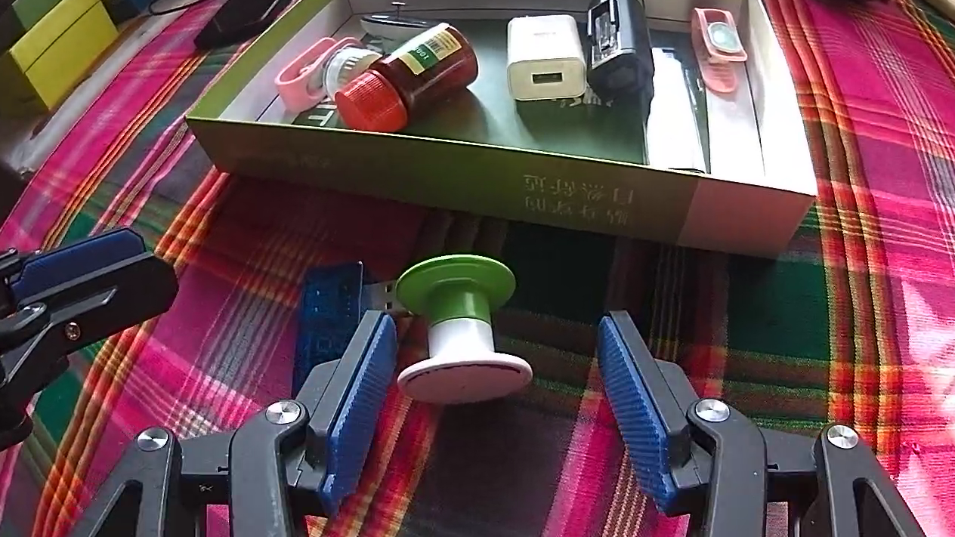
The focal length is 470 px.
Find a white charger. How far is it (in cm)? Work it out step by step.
Position in the image: (545, 60)
Opposite edges: (507, 59), (584, 57)
Apparent size = √((584 - 507)² + (59 - 57)²) = 77 px
Actual size ≈ 3.2 cm
Depth = focal length · actual size / apparent size = 470 · 3.2 / 77 = 19.5 cm
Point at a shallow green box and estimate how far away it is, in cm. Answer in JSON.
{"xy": [572, 196], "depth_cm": 14.0}
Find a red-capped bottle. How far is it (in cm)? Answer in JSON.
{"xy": [406, 79], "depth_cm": 17.4}
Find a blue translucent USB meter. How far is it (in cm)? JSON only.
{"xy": [330, 313], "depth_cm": 13.2}
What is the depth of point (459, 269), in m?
0.12
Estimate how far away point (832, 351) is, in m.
0.11
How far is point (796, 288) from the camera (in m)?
0.13
